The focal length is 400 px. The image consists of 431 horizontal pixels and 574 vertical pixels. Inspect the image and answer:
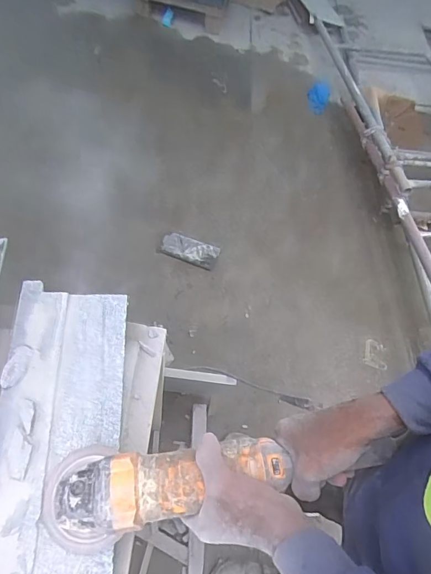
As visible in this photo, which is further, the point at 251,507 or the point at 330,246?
the point at 330,246

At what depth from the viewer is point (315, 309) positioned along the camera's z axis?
1.519 m

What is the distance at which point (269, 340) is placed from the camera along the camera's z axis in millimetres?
1435

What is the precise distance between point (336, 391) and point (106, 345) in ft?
3.401

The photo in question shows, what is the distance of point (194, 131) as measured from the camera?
192.3 cm

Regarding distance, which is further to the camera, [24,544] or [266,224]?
[266,224]

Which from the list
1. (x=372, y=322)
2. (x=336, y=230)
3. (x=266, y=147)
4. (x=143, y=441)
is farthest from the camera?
(x=266, y=147)

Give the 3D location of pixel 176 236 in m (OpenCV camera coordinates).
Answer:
(-0.154, -0.200, 1.586)

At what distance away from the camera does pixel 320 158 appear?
75.26 inches

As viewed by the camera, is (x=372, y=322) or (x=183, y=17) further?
(x=183, y=17)

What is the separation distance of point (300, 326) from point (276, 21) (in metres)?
1.934

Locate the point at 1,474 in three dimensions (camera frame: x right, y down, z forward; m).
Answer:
(-0.249, 0.218, 0.465)

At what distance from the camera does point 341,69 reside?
7.175 ft

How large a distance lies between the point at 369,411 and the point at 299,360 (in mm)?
1064

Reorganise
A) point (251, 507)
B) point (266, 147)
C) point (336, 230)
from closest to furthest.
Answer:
1. point (251, 507)
2. point (336, 230)
3. point (266, 147)

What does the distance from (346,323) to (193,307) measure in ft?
1.906

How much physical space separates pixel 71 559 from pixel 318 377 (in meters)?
1.094

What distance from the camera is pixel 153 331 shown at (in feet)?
2.053

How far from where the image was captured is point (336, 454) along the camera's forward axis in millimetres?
382

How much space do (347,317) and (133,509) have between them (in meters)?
1.281

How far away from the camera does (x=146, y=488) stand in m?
0.398

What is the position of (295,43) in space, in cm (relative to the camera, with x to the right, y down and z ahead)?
(47.0, -142.6, 233.9)

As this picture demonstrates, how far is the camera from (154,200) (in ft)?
5.206
